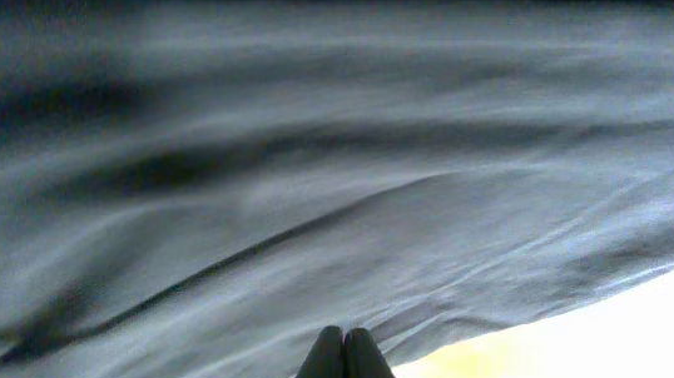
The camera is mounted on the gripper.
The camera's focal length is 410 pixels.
Estimate the camera's range to the point at (139, 122). Report lengths in centimetres. Leave out the unit. -> 11.2
What's the z-distance of the point at (637, 229) from the camera (centimetres)? Leave out the unit. -> 14.1
between the point at (385, 250) and the point at (232, 174) which is further from camera -> point at (385, 250)
Estimate depth: the point at (658, 273). Report lengths in centimetres. Leave out the unit. -> 15.7
Tell me which of the point at (367, 286) and the point at (192, 93) is more distant from the lens. -> point at (367, 286)
